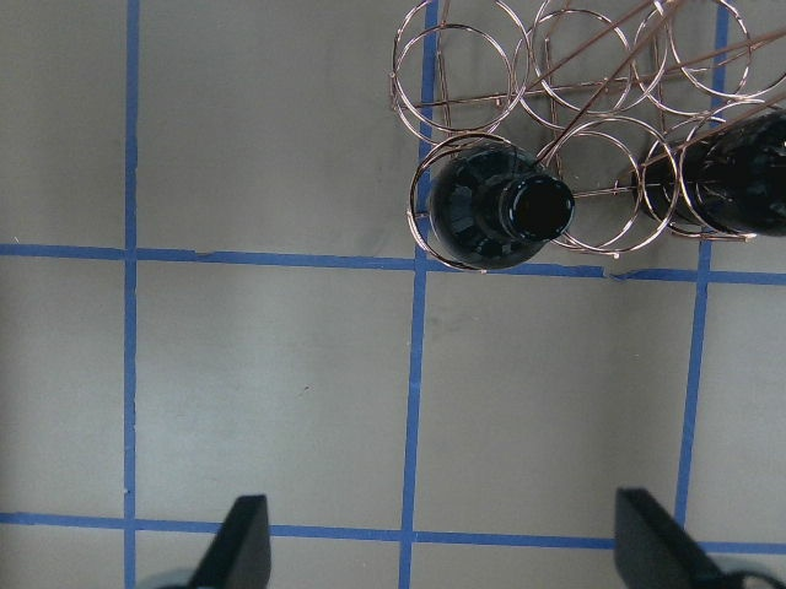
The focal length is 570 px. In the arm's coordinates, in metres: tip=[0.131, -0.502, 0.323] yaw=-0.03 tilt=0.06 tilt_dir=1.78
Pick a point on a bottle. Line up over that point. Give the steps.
Bottle: at (735, 168)
Where the gripper would land: (416, 348)
Gap right in the picture: about 0.181 m
Gap up in the picture: about 0.120 m
Picture right, in the arm's axes = (cos(yaw), sin(yaw)) = (cos(-0.03), sin(-0.03)) = (1.000, -0.030)
Picture up, in the arm's axes = (-sin(yaw), cos(yaw)) = (0.030, 1.000)
Move = gap right * picture right + gap up * picture up = 0.181 * (1.000, -0.030) + 0.120 * (0.030, 1.000) = (0.185, 0.115) m
New position = tip + move = (0.131, -0.502) + (0.185, 0.115) = (0.316, -0.387) m
Length of the move = sqrt(0.185^2 + 0.115^2) = 0.218 m
Lined up already (within 0.02 m)? 0.218 >= 0.02, so no
